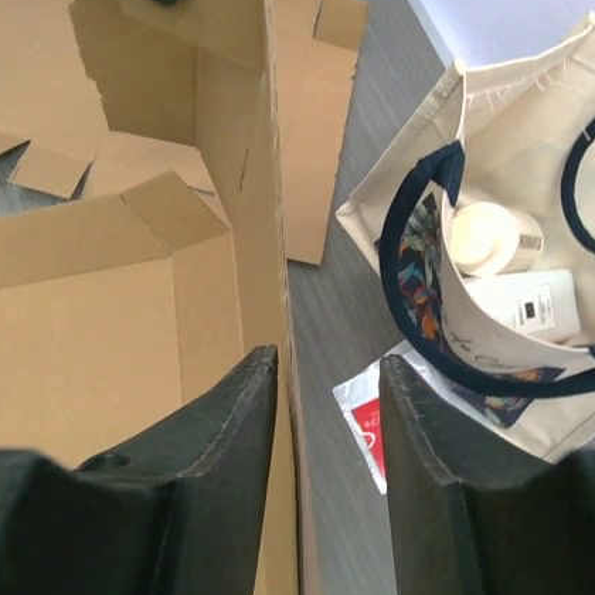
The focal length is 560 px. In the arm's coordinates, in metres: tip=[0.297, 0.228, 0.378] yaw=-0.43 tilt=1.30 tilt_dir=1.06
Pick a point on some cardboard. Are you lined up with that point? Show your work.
Cardboard: at (87, 316)
Going straight down, the gripper lands at: (206, 482)
Error right in the picture ≈ -0.107 m
Error up in the picture ≈ 0.111 m
Picture right, in the arm's axes = (cos(yaw), sin(yaw)) = (cos(-0.43), sin(-0.43)) = (0.909, -0.417)
Picture up, in the arm's axes = (-sin(yaw), cos(yaw)) = (0.417, 0.909)
Move = error right × picture right + error up × picture up = -0.107 × (0.909, -0.417) + 0.111 × (0.417, 0.909) = (-0.051, 0.146) m
Goal = tip + move = (0.297, 0.228) + (-0.051, 0.146) = (0.246, 0.374) m
Length of the move = √((-0.051)² + 0.146²) = 0.155 m
Lined up (within 0.02 m)? 0.155 ≥ 0.02, so no
